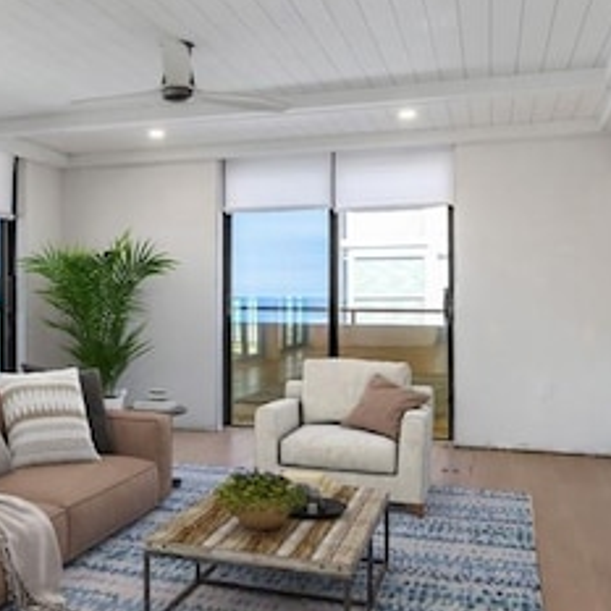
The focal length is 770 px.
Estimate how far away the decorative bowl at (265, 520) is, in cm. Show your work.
Edges: (233, 515), (291, 515)
Physical size: about 21.6 cm
Size in the image = 291 - 233 = 58 px
Depth = focal length * physical size / size in the image = 770 * 21.6 / 58 = 286.8 cm
